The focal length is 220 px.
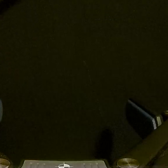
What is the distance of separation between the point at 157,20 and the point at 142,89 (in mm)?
106

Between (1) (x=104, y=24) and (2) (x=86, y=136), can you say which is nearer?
(2) (x=86, y=136)

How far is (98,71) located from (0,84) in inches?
3.30

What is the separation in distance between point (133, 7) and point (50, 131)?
178mm

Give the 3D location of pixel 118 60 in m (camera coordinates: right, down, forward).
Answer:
(0.032, -0.021, 0.202)

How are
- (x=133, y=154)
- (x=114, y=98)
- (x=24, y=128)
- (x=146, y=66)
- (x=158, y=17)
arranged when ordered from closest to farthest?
(x=133, y=154) < (x=24, y=128) < (x=114, y=98) < (x=146, y=66) < (x=158, y=17)

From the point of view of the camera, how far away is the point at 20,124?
155mm

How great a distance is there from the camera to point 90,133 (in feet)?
0.54

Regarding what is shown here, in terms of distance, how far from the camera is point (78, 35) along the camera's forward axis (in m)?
0.21

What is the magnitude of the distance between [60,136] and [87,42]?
0.09m

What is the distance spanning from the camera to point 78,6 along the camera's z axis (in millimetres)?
225

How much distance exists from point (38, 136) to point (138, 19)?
0.560 ft

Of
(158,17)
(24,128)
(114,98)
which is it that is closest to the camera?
(24,128)

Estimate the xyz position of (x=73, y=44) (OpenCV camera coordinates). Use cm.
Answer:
(-1.0, -3.6, 19.9)

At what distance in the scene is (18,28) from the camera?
0.625ft

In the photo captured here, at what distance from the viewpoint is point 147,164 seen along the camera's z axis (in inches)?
2.74

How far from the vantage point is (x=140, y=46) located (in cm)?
21.8

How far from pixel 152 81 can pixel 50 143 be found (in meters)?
0.11

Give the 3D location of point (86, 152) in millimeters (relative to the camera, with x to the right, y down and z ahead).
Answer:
(2, 51, 157)

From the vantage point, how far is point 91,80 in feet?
0.61

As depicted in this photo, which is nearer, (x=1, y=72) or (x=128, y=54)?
(x=1, y=72)

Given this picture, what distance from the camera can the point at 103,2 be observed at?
0.789ft
